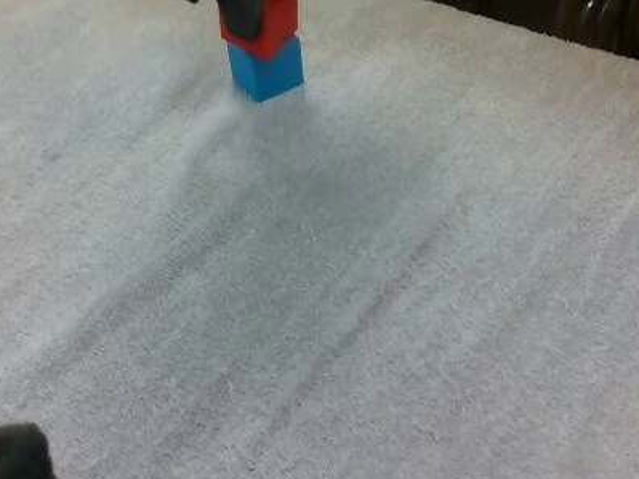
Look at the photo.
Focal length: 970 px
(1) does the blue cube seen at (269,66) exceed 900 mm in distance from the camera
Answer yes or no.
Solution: no
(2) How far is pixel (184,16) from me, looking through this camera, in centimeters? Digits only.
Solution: 64.5
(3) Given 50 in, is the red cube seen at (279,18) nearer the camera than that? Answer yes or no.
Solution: yes
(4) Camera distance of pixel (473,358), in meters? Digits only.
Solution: 0.436
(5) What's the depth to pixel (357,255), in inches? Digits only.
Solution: 19.1
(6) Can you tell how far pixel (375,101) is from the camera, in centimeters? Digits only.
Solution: 57.5
